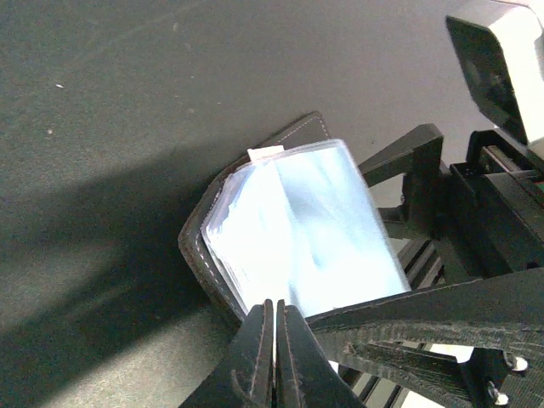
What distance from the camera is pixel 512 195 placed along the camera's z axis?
12.3cm

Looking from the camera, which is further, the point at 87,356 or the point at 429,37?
the point at 429,37

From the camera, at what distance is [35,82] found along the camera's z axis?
106 millimetres

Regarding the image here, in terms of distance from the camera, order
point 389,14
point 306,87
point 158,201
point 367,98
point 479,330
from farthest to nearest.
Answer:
point 389,14, point 367,98, point 306,87, point 158,201, point 479,330

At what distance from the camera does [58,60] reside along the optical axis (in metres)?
0.111

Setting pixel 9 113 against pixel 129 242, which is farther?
pixel 129 242

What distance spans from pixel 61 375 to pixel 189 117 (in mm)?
106

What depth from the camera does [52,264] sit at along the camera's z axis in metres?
0.106

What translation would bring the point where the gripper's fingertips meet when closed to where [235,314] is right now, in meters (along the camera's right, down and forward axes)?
(-0.011, -0.001, 0.003)

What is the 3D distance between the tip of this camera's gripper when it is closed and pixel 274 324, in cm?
1.7

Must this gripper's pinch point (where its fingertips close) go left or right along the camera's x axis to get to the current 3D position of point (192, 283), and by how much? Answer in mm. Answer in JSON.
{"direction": "left", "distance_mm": 34}

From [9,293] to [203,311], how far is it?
0.069 meters

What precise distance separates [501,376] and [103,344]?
133 mm

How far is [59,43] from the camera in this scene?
11.2 centimetres

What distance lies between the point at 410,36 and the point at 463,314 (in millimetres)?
317

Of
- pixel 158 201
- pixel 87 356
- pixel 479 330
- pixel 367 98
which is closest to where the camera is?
pixel 479 330

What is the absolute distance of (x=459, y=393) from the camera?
0.368 ft

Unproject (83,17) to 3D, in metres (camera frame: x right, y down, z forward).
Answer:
(-0.068, -0.068, 0.118)

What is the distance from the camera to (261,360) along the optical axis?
6.3 centimetres

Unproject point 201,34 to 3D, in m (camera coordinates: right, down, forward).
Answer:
(-0.033, -0.079, 0.153)

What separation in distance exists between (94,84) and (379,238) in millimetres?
127

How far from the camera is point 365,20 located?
10.36 inches

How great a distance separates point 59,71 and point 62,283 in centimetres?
7.1

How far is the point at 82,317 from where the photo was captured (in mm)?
111

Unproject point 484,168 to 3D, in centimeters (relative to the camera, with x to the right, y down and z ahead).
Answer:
(10.2, -1.8, 15.9)

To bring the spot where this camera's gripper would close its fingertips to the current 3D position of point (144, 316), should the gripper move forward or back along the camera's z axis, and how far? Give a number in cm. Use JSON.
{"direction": "forward", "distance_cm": 2.9}
